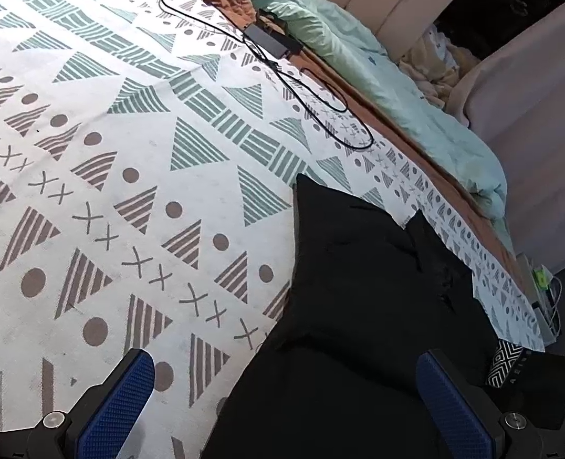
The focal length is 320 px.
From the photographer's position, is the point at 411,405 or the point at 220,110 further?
the point at 220,110

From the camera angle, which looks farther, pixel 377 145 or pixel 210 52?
pixel 377 145

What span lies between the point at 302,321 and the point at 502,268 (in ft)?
2.60

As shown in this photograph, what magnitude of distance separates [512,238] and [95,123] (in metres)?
1.84

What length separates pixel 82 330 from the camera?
0.14 m

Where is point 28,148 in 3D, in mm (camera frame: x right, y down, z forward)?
(-182, -64, 174)

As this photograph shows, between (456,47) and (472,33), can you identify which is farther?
(472,33)

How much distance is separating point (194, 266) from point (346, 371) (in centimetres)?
14.4

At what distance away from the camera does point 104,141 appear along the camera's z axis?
222mm

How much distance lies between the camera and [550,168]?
46.79 inches

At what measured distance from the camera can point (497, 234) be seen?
39.69 inches

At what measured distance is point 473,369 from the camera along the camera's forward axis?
1.139ft

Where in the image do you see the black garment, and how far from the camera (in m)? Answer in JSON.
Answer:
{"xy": [349, 366], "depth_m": 0.238}

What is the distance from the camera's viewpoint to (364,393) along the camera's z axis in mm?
233

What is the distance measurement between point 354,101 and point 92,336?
0.71m

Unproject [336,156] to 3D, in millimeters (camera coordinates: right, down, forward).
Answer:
(80, -110, 472)

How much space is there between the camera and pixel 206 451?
0.455 ft

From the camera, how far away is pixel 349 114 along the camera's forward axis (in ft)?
2.00
